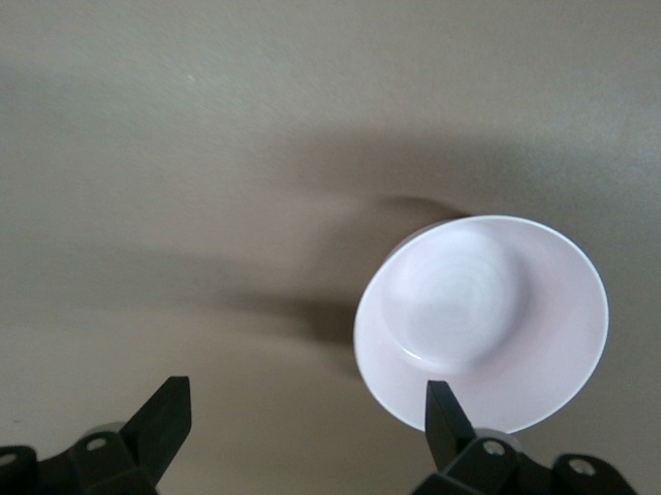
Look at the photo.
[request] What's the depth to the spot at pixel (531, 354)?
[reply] Somewhere near 22.7 centimeters.
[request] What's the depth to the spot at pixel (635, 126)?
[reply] Somewhere near 20.6 centimeters.
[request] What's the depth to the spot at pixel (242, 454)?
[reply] Somewhere near 27.4 centimeters.
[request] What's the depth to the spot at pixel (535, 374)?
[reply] Somewhere near 22.1 centimeters.
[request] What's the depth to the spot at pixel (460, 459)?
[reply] Somewhere near 10.2 centimeters.
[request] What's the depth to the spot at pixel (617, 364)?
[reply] Somewhere near 24.6 centimeters.
